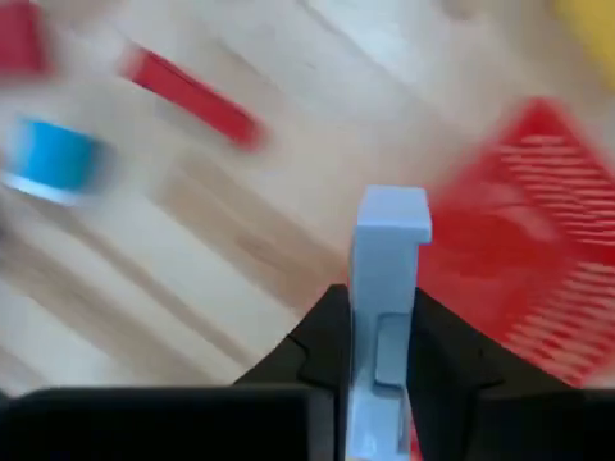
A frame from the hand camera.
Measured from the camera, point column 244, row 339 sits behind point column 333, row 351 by 6.7 inches.
